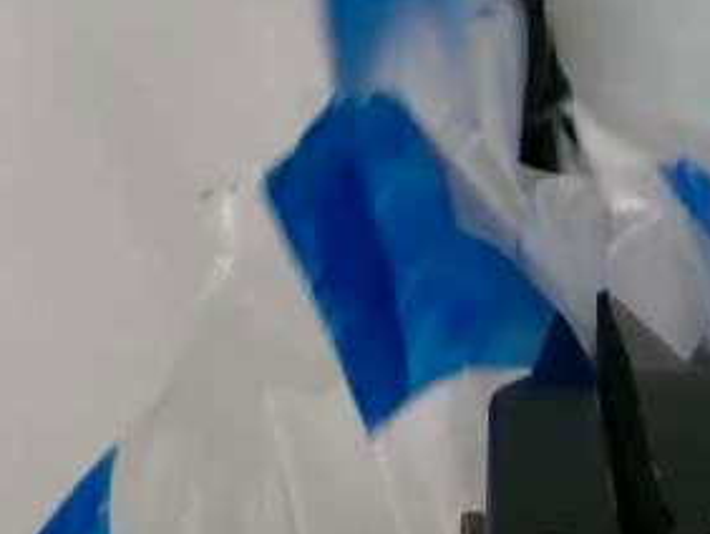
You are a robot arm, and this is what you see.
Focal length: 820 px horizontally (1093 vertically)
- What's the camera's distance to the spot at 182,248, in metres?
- 0.625 metres.
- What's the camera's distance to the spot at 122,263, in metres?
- 0.660 metres.
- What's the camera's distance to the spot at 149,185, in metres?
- 0.621 metres.
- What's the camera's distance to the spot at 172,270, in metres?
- 0.638 metres.
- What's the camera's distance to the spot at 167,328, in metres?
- 0.658 metres.
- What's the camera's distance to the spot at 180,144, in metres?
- 0.597 metres.
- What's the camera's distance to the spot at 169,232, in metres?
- 0.626 metres.
